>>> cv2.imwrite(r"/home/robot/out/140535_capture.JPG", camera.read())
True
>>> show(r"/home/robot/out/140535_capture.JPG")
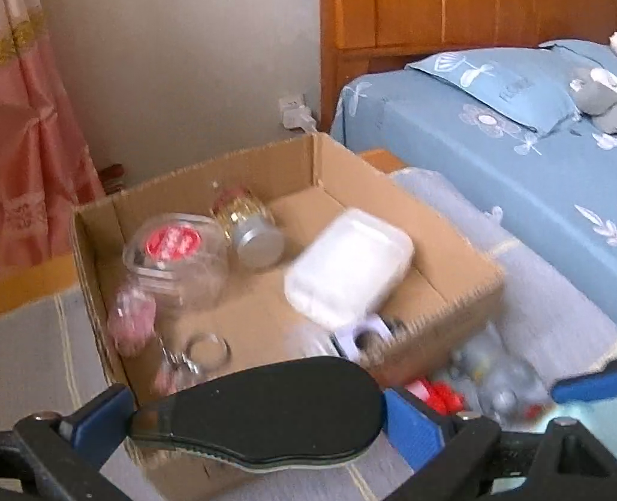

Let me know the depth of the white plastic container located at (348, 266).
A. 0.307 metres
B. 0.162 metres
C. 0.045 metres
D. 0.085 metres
A
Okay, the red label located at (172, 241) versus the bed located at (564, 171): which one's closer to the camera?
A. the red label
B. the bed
A
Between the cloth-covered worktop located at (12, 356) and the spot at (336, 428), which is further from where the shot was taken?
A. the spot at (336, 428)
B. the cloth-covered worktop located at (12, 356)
B
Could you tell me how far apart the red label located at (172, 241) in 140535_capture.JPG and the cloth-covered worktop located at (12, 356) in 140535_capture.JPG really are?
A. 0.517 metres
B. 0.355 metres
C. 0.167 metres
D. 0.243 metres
C
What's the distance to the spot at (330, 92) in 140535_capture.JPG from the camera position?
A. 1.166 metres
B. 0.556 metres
A
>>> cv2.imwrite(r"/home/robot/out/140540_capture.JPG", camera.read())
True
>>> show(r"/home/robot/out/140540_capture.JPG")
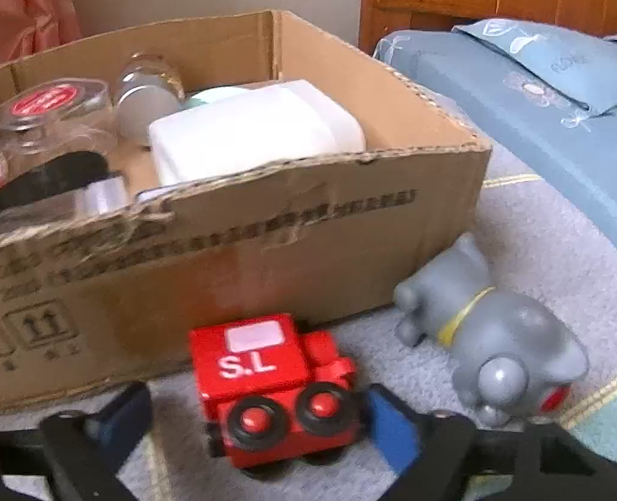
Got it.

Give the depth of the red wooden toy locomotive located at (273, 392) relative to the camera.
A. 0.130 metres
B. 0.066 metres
A
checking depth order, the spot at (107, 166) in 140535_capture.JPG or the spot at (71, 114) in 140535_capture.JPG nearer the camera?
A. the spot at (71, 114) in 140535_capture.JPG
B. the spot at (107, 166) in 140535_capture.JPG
A
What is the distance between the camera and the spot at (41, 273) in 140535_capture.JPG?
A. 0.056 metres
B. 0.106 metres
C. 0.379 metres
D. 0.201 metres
C
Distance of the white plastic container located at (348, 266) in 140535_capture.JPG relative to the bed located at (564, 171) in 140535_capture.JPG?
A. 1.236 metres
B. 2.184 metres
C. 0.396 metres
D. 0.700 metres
D
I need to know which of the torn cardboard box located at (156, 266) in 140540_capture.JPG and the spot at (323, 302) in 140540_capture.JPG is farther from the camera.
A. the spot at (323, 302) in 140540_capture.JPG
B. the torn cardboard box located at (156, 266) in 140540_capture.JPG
A
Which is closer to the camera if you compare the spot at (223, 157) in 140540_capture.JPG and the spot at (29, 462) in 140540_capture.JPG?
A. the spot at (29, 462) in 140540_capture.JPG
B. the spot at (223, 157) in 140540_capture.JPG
A
